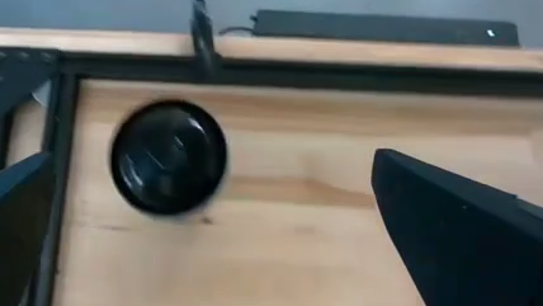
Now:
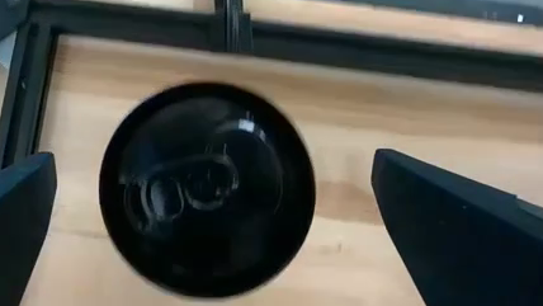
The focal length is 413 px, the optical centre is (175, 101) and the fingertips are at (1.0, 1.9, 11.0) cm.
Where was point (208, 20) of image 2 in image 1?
[191, 61]
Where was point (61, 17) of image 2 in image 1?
[82, 66]
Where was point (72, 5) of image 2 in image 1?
[89, 57]
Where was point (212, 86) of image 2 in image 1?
[171, 102]
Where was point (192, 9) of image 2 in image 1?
[179, 53]
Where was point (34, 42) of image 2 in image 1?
[64, 86]
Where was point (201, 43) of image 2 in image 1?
[187, 78]
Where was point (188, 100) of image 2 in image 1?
[160, 115]
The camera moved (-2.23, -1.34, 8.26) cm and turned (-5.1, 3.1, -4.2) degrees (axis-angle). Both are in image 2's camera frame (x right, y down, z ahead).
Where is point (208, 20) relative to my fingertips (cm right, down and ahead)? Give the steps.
Match in image 1: (191, 61)
Lens distortion: small
Corrected for the turn = (191, 61) rotated by (5.1, -3.1, 4.2) degrees = (173, 24)
Disparity in x = 173 - 208 = -35 px
Pixels from centre = 173 - 175 = -2 px
Depth = (focal length * move right - pixels from centre * move ahead) / disparity = (413 * (-2.23) - (-2) * 8.26) / (-35) = (-920.99 - (-16.52)) / (-35) = -904.47 / (-35) = 25.8 cm
Right of the camera = (x - centre x) * depth / focal length = (208 - 175) * 25.8 / 413 = 2.1 cm
Down from the camera = (y - centre y) * depth / focal length = (20 - 101) * 25.8 / 413 = -5.1 cm
From the fingertips = (right, down, depth) - fingertips = (2.1, -5.1, 25.8) - (1.0, 1.9, 11.0) = (1.1, -7.0, 14.8) cm
Would the fingertips close on that exact spot? no
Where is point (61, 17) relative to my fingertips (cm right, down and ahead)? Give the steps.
Match in image 1: (82, 66)
Lens distortion: small
Corrected for the turn = (82, 66) rotated by (5.1, -3.1, 4.2) degrees = (61, 20)
Disparity in y = 20 - 17 = 3 px, too small to triangulate
Depth by eye: about 25.5 cm
Right of the camera = (x - centre x) * depth / focal length = (61 - 175) * 25.5 / 413 = -7.0 cm
Down from the camera = (y - centre y) * depth / focal length = (17 - 101) * 25.5 / 413 = -5.2 cm
From the fingertips = (right, down, depth) - fingertips = (-7.0, -5.2, 25.5) - (1.0, 1.9, 11.0) = (-8.0, -7.1, 14.5) cm
Would the fingertips close on that exact spot? no
